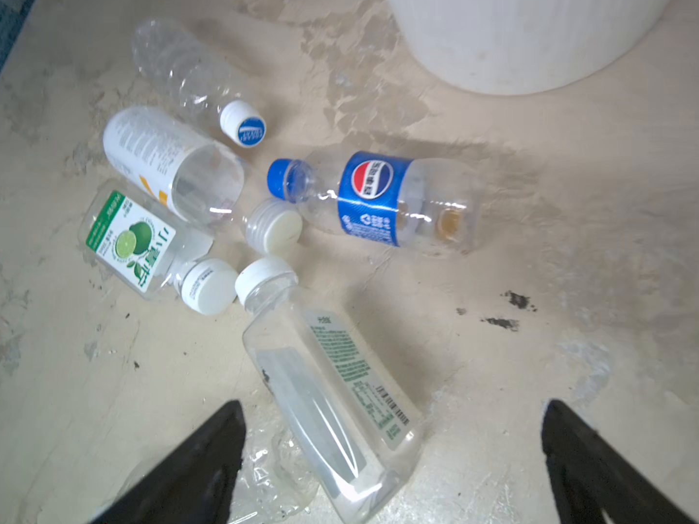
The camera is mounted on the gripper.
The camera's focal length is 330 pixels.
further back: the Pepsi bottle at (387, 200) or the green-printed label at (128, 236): The green-printed label
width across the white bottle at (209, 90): 5.5 cm
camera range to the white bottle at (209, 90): 27.7 cm
